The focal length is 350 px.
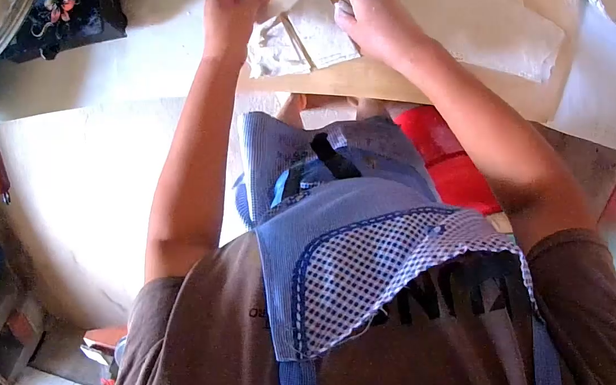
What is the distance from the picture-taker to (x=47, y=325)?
1.815 metres

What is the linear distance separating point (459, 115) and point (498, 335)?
0.219 meters

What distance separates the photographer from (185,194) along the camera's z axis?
0.340 meters

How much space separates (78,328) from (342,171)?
2.282 m

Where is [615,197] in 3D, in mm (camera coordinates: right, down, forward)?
(742, 10, 593)

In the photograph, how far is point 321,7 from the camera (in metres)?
0.431

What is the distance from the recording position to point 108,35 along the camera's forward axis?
446 millimetres

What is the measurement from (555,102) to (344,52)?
1.308ft

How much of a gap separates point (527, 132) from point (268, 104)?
113.9 cm

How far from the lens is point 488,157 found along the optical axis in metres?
0.313

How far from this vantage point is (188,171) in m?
0.342

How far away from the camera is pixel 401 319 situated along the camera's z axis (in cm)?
21.1

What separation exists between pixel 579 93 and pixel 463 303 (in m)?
0.551

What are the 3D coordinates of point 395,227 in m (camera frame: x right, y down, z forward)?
(0.067, 0.027, 0.259)

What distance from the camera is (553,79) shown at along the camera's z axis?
0.471 meters

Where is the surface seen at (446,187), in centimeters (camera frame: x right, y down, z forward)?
(29.8, -1.2, 71.0)

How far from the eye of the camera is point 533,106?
1.669 feet
